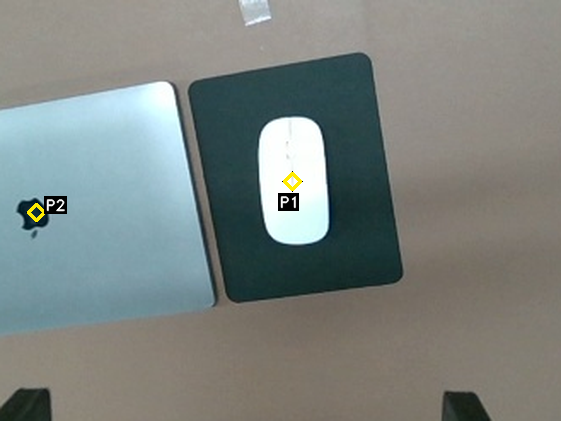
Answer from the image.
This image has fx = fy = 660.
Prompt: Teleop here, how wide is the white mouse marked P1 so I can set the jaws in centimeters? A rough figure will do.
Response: Maybe 6 centimeters.

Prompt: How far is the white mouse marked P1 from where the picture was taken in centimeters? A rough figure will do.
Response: The white mouse marked P1 sits about 57 centimeters away.

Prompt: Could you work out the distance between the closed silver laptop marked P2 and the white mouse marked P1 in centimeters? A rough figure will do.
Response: Close to 24 centimeters.

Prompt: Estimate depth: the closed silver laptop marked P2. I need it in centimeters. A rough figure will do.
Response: Its depth is about 61 centimeters.

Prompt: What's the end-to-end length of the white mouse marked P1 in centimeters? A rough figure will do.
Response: Somewhere around 11 centimeters.

